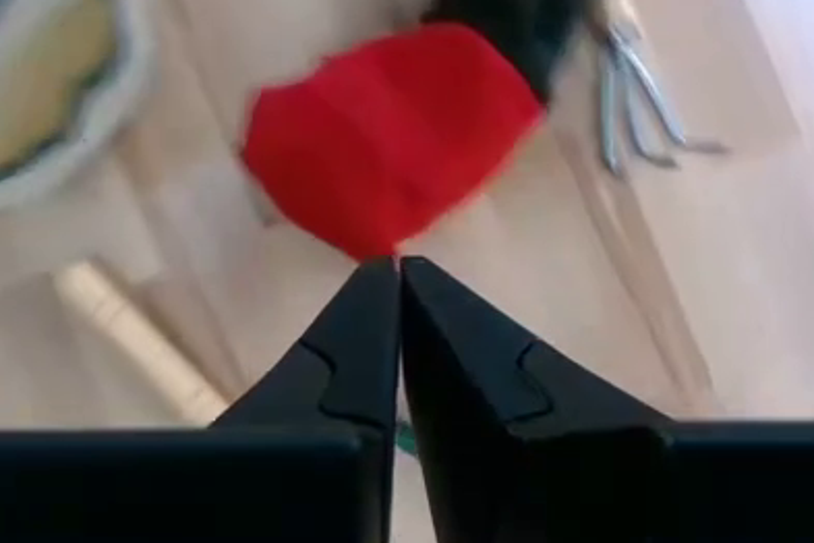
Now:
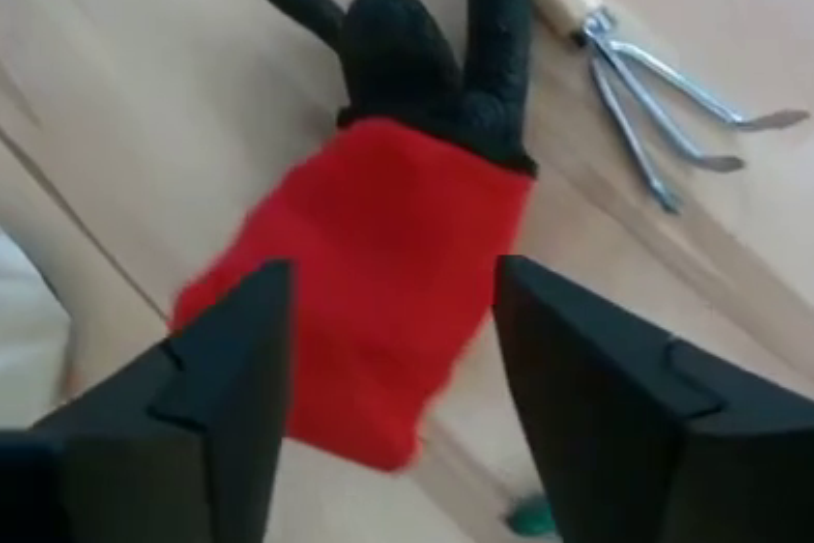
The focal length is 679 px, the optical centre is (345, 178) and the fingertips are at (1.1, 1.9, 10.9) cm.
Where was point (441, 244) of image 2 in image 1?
[475, 129]
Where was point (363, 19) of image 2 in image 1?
out of view
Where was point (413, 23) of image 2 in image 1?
out of view
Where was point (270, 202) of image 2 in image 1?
[354, 56]
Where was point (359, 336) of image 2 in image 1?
[397, 169]
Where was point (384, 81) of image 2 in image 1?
[477, 3]
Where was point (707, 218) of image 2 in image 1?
[632, 195]
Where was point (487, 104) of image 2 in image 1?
[542, 49]
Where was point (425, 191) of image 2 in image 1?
[481, 89]
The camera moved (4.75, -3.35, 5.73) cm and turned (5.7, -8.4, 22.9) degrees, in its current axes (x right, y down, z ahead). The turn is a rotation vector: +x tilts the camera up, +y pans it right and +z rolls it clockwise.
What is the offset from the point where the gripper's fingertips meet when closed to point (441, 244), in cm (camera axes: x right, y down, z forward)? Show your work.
Same point in image 1: (475, 129)
Lens distortion: small
Without the rotation = (475, 129) rotated by (-5.7, 8.4, -22.9) degrees = (561, 126)
Shift in x = 561 - 441 = 120 px
Pixels from centre = 561 - 345 = 216 px
Depth = (focal length · move right - pixels from centre · move ahead) / shift = (679 · 4.75 - 216 · 5.73) / 120 = (3225.25 - 1237.68) / 120 = 1987.57 / 120 = 16.6 cm
Right of the camera = (x - centre x) · depth / focal length = (441 - 345) · 16.6 / 679 = 2.3 cm
Down from the camera = (y - centre y) · depth / focal length = (244 - 178) · 16.6 / 679 = 1.6 cm
From the fingertips = (right, down, depth) - fingertips = (2.3, 1.6, 16.6) - (1.1, 1.9, 10.9) = (1.2, -0.3, 5.7) cm
Between the fingers? no
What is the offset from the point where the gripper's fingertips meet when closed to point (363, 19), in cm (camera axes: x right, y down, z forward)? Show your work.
Same point in image 1: out of view, so can't triangulate
Estimated depth ≈ 17.9 cm
Right of the camera = (x - centre x) · depth / focal length = (363 - 345) · 17.9 / 679 = 0.5 cm
Down from the camera = (y - centre y) · depth / focal length = (19 - 178) · 17.9 / 679 = -4.2 cm
From the fingertips = (right, down, depth) - fingertips = (0.5, -4.2, 17.9) - (1.1, 1.9, 10.9) = (-0.6, -6.1, 7.0) cm
Between the fingers? no
